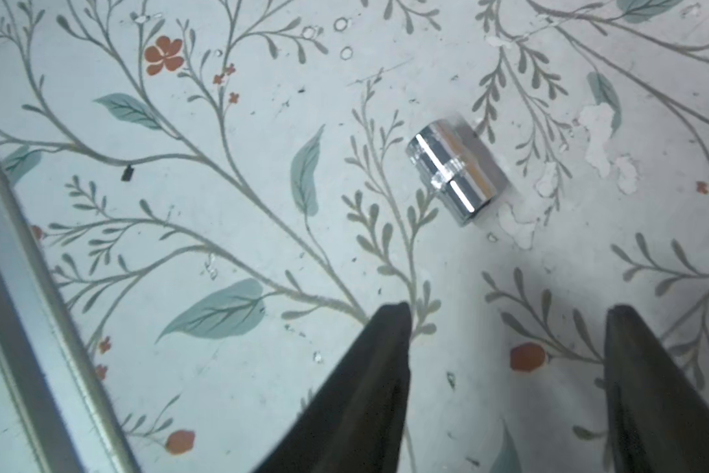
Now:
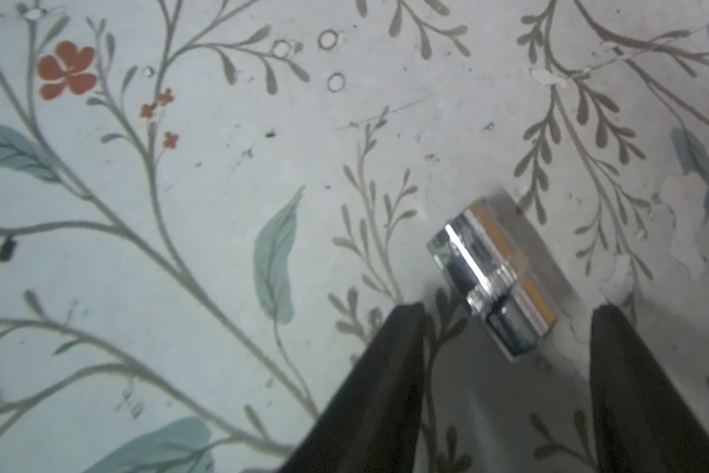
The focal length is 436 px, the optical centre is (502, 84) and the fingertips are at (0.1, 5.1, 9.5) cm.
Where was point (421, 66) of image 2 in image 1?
[406, 39]
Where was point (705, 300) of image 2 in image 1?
[611, 191]
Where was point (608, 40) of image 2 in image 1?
[541, 13]
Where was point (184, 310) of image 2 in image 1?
[244, 209]
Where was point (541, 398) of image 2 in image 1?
[490, 261]
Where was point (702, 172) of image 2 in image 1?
[610, 102]
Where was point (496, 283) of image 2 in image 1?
[450, 169]
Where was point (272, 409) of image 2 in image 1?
[303, 272]
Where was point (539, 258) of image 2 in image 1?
[488, 164]
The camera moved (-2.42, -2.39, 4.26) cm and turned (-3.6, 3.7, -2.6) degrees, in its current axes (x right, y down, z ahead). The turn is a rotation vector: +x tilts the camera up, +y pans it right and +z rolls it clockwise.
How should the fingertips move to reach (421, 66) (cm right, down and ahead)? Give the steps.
Match in image 1: (406, 39)
Lens distortion: small
With the camera's turn undone = (406, 39) rotated by (3.6, -3.7, 2.6) degrees = (378, 5)
Shift in y = 5 - 66 = -61 px
Pixels from centre = 5 - 84 = -79 px
Depth = (focal length · move down - pixels from centre · move ahead) / shift = (436 · (-2.39) - (-79) · 4.26) / (-61) = (-1042.04 - (-336.54)) / (-61) = -705.5 / (-61) = 11.6 cm
Right of the camera = (x - centre x) · depth / focal length = (421 - 502) · 11.6 / 436 = -2.2 cm
Down from the camera = (y - centre y) · depth / focal length = (66 - 84) · 11.6 / 436 = -0.5 cm
From the fingertips = (right, down, depth) - fingertips = (-2.2, -0.5, 11.6) - (0.1, 5.1, 9.5) = (-2.3, -5.6, 2.1) cm
Would the fingertips close on that exact spot? no
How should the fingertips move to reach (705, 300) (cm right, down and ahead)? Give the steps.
Match in image 1: (611, 191)
Lens distortion: small
With the camera's turn undone = (611, 191) rotated by (3.6, -3.7, 2.6) degrees = (576, 165)
Shift in y = 165 - 300 = -135 px
Pixels from centre = 165 - 84 = 81 px
Depth = (focal length · move down - pixels from centre · move ahead) / shift = (436 · (-2.39) - 81 · 4.26) / (-135) = (-1042.04 - 345.06) / (-135) = -1387.1 / (-135) = 10.3 cm
Right of the camera ≈ 4.8 cm
Down from the camera ≈ 4.7 cm
From the fingertips = (right, down, depth) - fingertips = (4.8, 4.7, 10.3) - (0.1, 5.1, 9.5) = (4.7, -0.4, 0.8) cm
Would the fingertips close on that exact spot? maybe
